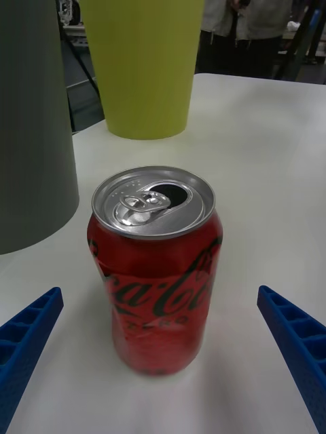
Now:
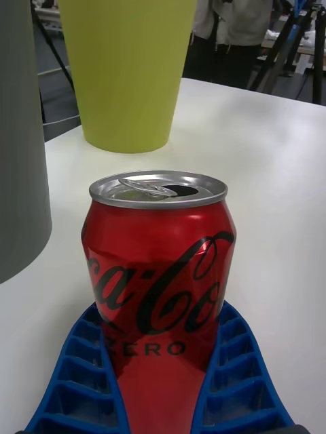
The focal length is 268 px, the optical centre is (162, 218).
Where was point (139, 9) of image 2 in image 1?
[150, 2]
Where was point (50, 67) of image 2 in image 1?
[79, 79]
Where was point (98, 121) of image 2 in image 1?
[118, 111]
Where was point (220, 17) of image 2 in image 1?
[239, 14]
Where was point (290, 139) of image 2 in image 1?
[308, 121]
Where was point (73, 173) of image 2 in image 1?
[97, 158]
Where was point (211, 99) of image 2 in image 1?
[229, 90]
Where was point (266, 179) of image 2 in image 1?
[281, 156]
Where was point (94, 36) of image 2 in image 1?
[111, 32]
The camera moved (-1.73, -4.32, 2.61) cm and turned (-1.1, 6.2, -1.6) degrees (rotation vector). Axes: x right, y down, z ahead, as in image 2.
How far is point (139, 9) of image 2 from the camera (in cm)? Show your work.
Match in image 1: (150, 2)
Lens distortion: too large to triangulate
Depth by eye ≈ 31.1 cm
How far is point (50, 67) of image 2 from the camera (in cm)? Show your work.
Match in image 1: (79, 79)
Lens distortion: small
Without the rotation = (79, 79) rotated by (1.1, -6.2, 1.6) degrees = (49, 64)
Shift in y = 64 - 67 = -3 px, too small to triangulate
Depth by eye ≈ 345.2 cm
